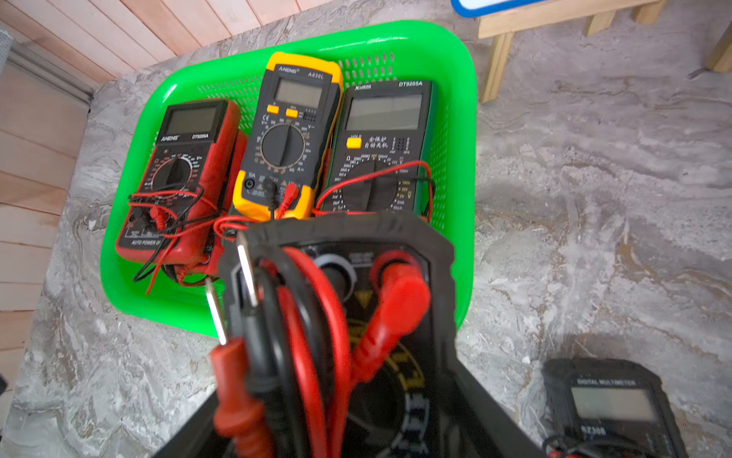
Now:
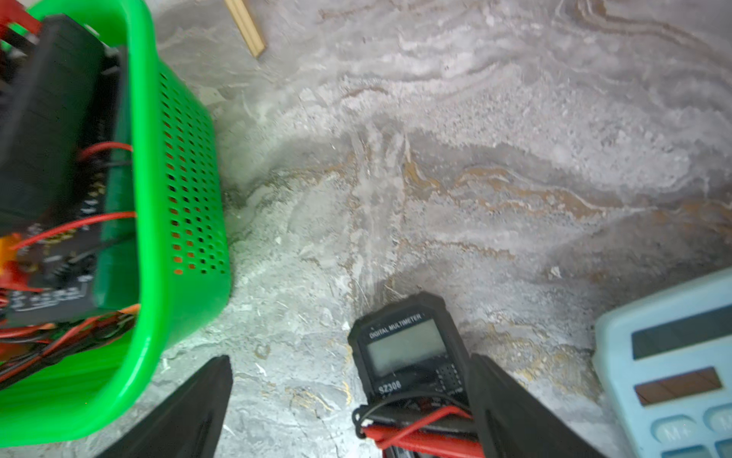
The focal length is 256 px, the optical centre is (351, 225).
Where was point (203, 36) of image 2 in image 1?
hidden
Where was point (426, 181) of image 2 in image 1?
[639, 266]
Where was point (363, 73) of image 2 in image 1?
[593, 150]
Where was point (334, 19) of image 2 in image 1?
[570, 93]
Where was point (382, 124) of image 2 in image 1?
[603, 201]
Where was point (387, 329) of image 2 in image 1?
[596, 381]
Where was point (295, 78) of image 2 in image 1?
[518, 132]
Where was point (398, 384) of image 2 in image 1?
[603, 431]
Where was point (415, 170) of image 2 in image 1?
[630, 252]
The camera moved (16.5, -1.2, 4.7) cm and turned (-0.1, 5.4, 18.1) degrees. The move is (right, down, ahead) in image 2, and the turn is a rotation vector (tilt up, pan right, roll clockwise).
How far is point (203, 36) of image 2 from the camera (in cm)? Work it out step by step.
Match in image 1: hidden, so can't triangulate
Estimated depth ≈ 27.6 cm
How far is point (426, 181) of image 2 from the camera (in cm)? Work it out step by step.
Match in image 1: (639, 266)
Lens distortion: small
Without the rotation = (639, 266) rotated by (0.1, -5.4, -18.1) degrees = (588, 182)
Disparity in x = 588 - 426 = 162 px
Pixels from centre = 588 - 351 = 237 px
Depth = (focal length × move right - pixels from centre × move ahead) / disparity = (256 × 16.5 - 237 × 4.7) / 162 = (4224 - 1113.9) / 162 = 3110.1 / 162 = 19.2 cm
